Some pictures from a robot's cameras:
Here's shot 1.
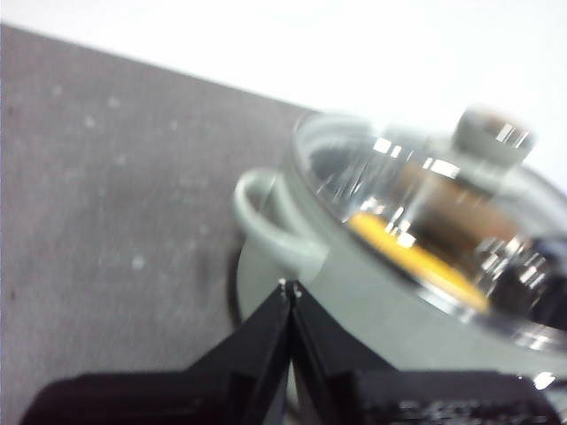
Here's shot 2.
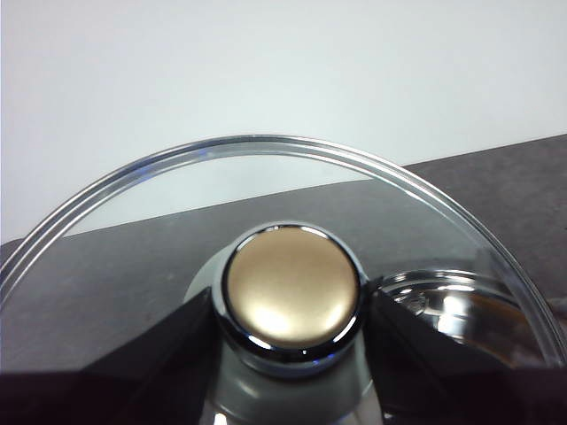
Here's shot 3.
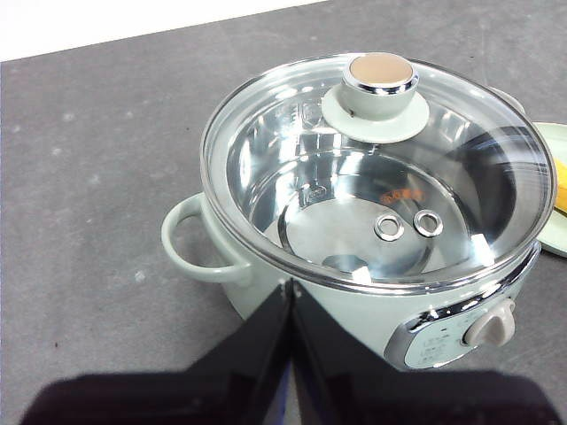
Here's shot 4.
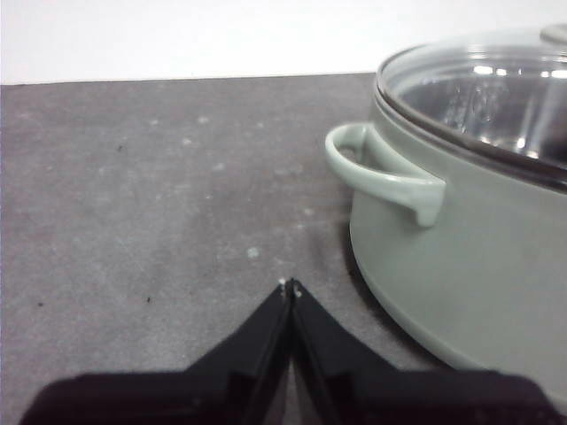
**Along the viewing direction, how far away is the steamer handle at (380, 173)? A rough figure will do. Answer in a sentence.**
The estimated depth of the steamer handle at (380, 173) from the camera is 18 centimetres.

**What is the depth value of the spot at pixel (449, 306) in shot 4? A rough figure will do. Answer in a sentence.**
The estimated depth of the spot at pixel (449, 306) in shot 4 from the camera is 20 centimetres.

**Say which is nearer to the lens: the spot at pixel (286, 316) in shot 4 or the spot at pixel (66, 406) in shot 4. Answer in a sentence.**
When the spot at pixel (286, 316) in shot 4 and the spot at pixel (66, 406) in shot 4 are compared by distance to the camera, the closer is the spot at pixel (66, 406) in shot 4.

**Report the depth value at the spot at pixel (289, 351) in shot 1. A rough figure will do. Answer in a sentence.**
The depth at the spot at pixel (289, 351) in shot 1 is 12 centimetres.

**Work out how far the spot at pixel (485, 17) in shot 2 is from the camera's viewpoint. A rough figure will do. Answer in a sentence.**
The depth at the spot at pixel (485, 17) in shot 2 is 74 centimetres.

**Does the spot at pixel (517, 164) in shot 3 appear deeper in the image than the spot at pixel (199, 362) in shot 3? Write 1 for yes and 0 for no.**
1

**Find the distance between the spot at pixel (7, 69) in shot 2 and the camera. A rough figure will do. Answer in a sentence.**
The photo places the spot at pixel (7, 69) in shot 2 at a depth of 67 centimetres.

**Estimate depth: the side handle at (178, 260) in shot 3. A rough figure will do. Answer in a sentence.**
The camera is separated from the side handle at (178, 260) in shot 3 by 24 centimetres.

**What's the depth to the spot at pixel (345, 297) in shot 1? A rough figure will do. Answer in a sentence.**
Looking through the camera, the spot at pixel (345, 297) in shot 1 is about 21 centimetres away.

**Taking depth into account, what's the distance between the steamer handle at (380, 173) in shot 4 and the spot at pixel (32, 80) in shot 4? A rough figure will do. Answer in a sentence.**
Measured point to point, the steamer handle at (380, 173) in shot 4 and the spot at pixel (32, 80) in shot 4 are 74 centimetres apart.

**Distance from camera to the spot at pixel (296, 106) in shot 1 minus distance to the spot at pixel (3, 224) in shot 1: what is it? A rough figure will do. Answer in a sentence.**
How much farther the spot at pixel (296, 106) in shot 1 is than the spot at pixel (3, 224) in shot 1 from the camera: 48 centimetres.

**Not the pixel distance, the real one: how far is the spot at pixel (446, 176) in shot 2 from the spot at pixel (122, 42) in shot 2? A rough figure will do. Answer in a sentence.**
The straight-line distance between the spot at pixel (446, 176) in shot 2 and the spot at pixel (122, 42) in shot 2 is 67 centimetres.

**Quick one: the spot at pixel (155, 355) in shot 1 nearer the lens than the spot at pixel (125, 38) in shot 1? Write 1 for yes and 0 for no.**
1

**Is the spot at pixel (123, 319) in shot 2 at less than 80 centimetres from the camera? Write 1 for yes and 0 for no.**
1

